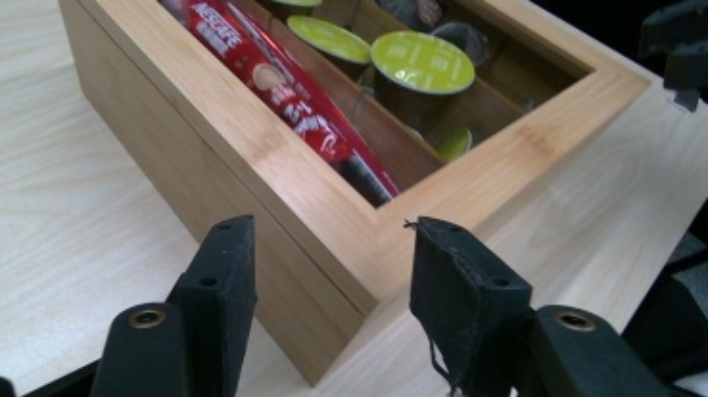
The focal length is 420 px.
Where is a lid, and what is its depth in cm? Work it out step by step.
Location: (415, 58)
Opposite edges: (370, 49), (474, 75)
Apparent size = sqrt((474 - 370)**2 + (75 - 49)**2) = 107 px
Actual size ~ 5.4 cm
Distance from the camera = focal length * actual size / apparent size = 420 * 5.4 / 107 = 21.2 cm
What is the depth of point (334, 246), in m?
0.127
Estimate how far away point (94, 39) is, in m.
0.202
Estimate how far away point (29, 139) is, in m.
0.237
